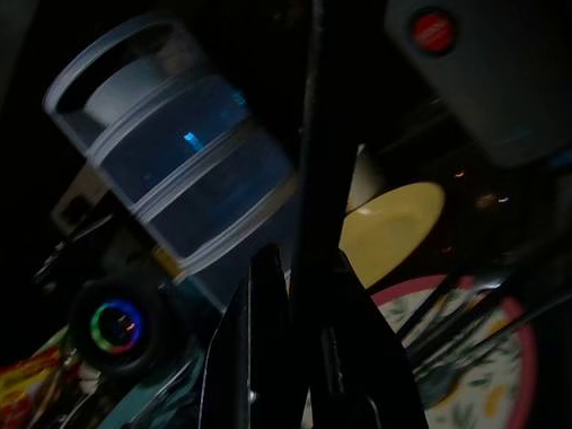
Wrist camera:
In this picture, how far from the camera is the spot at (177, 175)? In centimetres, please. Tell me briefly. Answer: Somewhere near 55.7 centimeters.
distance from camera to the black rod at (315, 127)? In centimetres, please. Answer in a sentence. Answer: That's 6.3 centimeters.
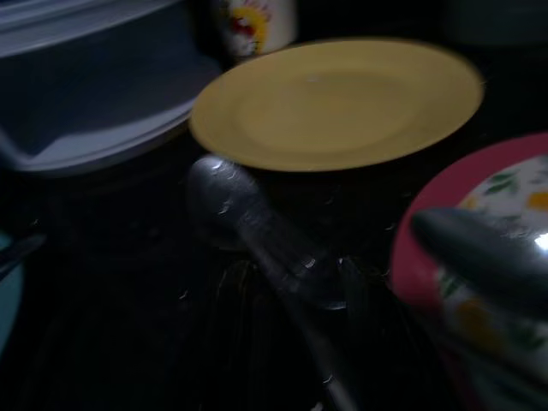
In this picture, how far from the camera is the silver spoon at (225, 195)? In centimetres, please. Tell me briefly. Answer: Somewhere near 16.9 centimeters.
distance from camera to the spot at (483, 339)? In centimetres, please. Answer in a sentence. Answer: That's 11.7 centimeters.
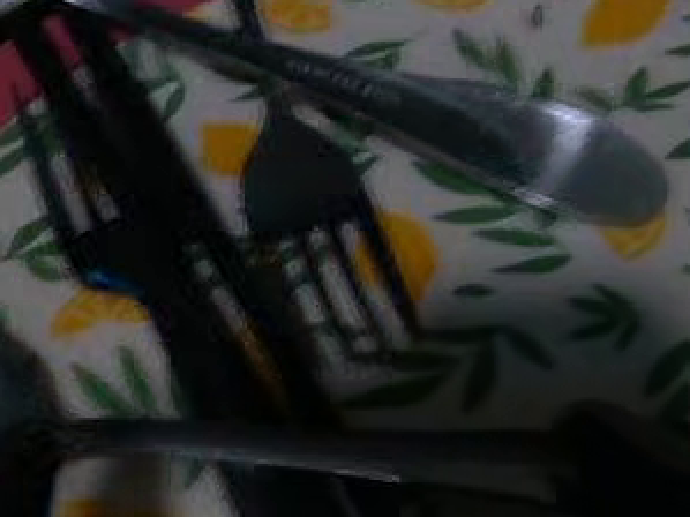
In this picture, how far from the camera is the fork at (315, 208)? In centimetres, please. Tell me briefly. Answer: Somewhere near 17.3 centimeters.
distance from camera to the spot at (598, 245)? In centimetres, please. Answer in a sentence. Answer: That's 16.3 centimeters.
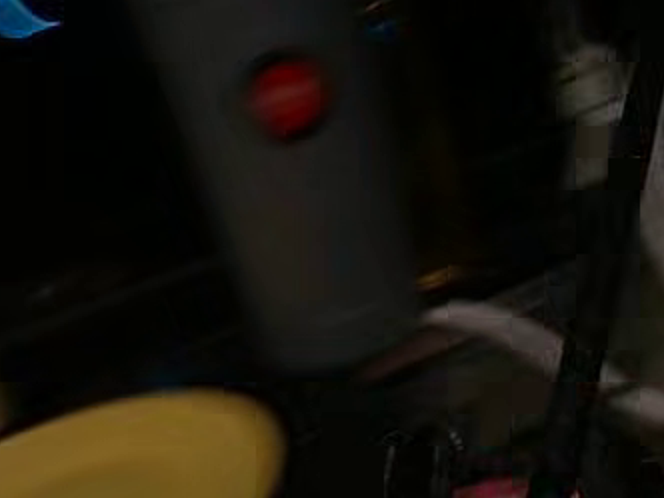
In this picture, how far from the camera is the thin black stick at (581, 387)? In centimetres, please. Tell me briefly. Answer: Somewhere near 10.9 centimeters.
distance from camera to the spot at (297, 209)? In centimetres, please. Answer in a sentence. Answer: That's 43.0 centimeters.
